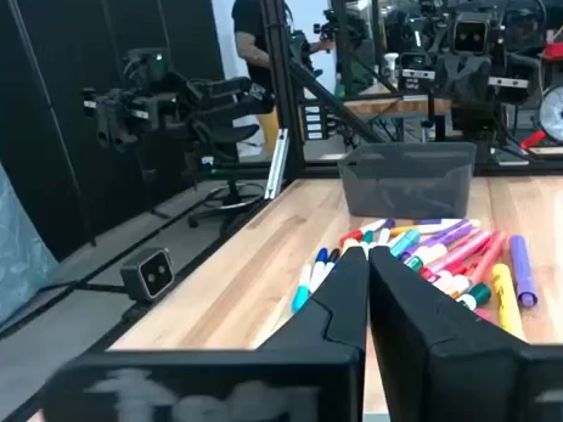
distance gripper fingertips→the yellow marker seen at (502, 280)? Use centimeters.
Approximately 32.9 cm

